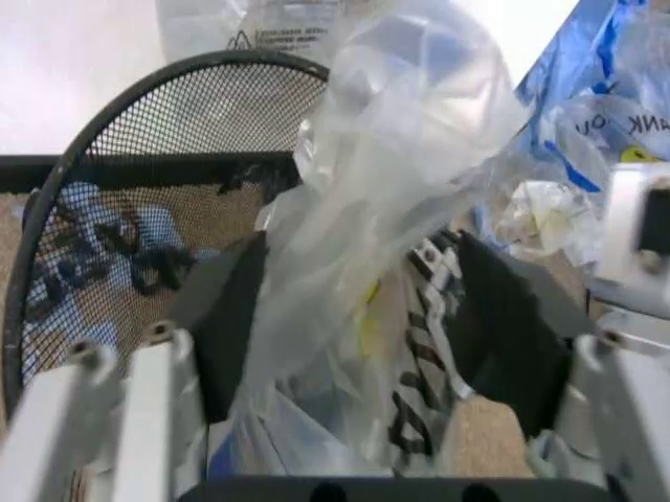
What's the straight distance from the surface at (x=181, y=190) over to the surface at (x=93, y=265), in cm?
14.6
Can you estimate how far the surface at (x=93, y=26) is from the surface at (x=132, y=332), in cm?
26.8
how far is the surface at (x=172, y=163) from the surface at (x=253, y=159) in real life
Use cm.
12.2
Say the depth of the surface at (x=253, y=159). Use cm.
55.5
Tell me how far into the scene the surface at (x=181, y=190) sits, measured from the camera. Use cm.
53.7
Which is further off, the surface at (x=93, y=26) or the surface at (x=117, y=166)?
surface at (x=117, y=166)
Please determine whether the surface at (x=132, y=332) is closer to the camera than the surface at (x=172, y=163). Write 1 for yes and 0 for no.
1
